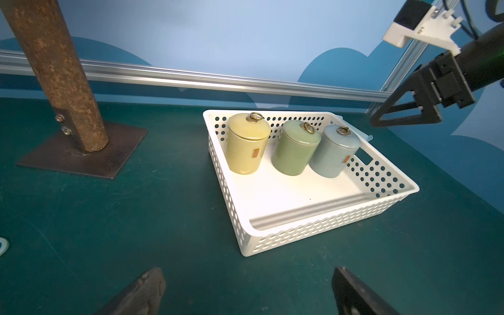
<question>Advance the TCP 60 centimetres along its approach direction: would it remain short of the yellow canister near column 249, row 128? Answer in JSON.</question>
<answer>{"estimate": false}</answer>
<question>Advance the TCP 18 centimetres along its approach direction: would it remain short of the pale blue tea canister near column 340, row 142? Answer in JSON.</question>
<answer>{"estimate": true}</answer>
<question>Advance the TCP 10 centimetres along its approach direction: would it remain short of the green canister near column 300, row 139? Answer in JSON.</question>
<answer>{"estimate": true}</answer>
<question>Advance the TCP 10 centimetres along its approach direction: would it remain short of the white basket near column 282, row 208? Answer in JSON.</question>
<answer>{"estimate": true}</answer>
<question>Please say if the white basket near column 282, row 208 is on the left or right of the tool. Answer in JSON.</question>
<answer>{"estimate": "right"}</answer>
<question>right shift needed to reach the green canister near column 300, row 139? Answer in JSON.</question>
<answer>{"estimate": true}</answer>
